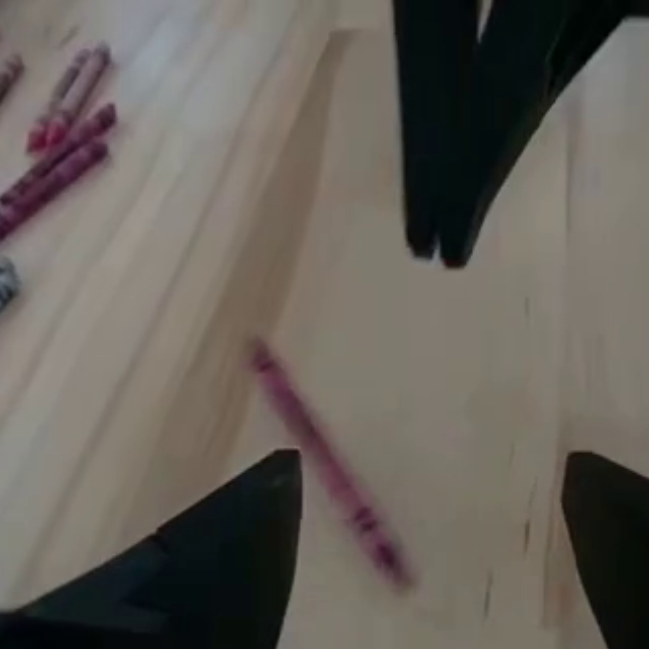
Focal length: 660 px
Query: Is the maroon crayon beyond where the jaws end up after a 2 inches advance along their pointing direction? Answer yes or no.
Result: yes
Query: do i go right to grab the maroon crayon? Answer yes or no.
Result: no
